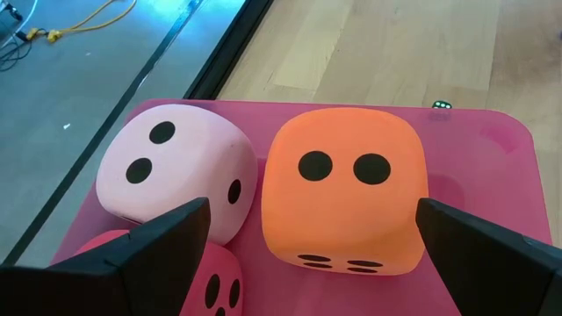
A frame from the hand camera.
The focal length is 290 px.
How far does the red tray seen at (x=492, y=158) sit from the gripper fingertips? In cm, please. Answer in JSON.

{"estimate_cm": 16.1}

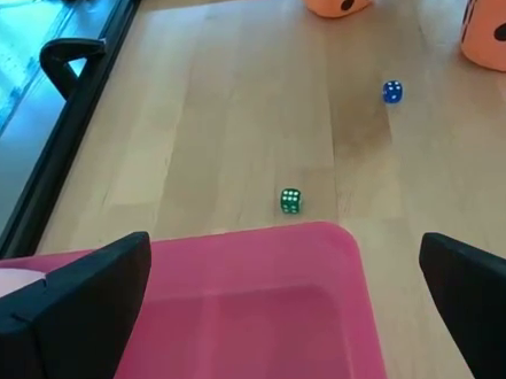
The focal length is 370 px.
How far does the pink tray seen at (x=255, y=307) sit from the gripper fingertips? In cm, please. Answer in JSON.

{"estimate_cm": 16.1}

